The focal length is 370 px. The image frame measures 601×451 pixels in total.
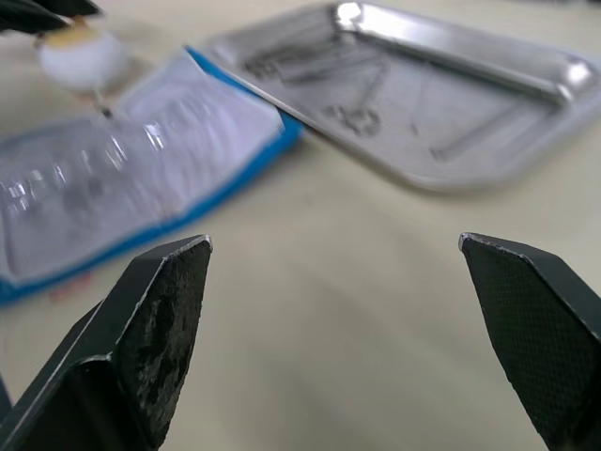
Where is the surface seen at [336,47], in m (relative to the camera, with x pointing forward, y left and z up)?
(0.372, -0.038, 0.179)

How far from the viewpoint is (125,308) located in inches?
2.38

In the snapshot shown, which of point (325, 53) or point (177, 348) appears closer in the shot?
point (177, 348)

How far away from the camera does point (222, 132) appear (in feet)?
0.82

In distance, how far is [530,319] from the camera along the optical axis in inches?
2.79

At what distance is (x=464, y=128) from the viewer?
249mm

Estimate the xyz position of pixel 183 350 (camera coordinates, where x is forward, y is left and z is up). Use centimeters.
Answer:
(7.8, 2.5, -2.7)

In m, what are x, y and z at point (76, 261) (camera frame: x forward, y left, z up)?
(0.203, 0.125, -0.021)

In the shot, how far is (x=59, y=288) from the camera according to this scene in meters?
0.19

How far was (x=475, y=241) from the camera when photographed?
94mm

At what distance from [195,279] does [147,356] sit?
1.13 inches

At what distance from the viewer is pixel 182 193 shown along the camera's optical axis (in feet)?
0.76

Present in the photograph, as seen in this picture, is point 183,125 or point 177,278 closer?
point 177,278

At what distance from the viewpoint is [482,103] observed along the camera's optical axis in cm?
27.2

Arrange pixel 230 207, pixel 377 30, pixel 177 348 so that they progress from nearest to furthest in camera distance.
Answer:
pixel 177 348 < pixel 230 207 < pixel 377 30

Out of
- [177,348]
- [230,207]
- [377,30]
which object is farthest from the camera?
[377,30]

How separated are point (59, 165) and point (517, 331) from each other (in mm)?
299

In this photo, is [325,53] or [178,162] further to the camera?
[325,53]

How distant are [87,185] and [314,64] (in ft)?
0.73

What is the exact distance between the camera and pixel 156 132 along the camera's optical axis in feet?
0.89

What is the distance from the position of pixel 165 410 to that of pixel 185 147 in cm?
21.2

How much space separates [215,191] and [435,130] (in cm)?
15.4
